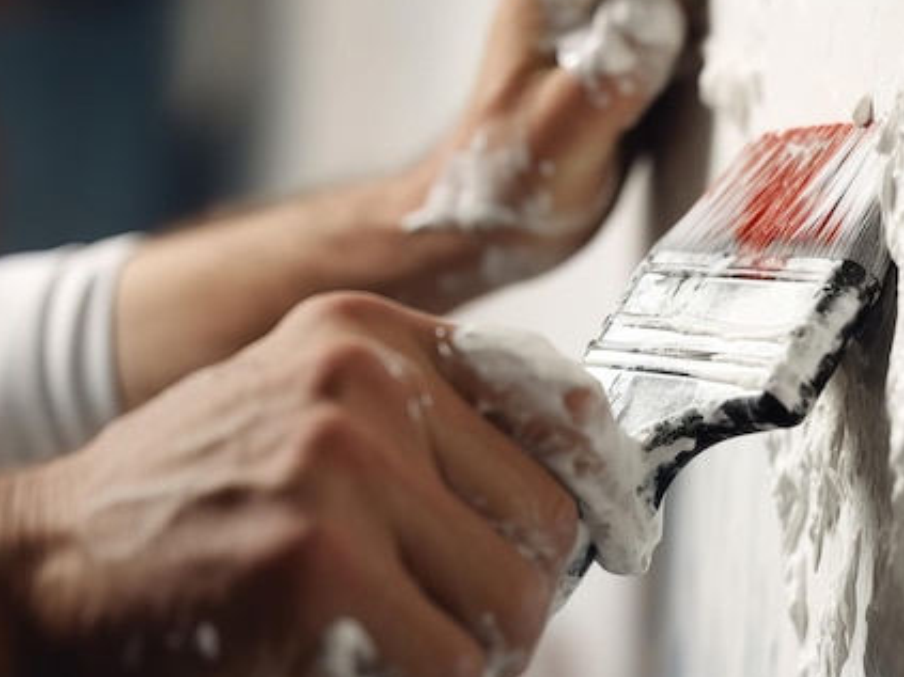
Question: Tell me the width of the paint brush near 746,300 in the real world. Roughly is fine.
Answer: Around 6 cm

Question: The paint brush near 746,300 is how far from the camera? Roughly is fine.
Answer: Around 60 cm

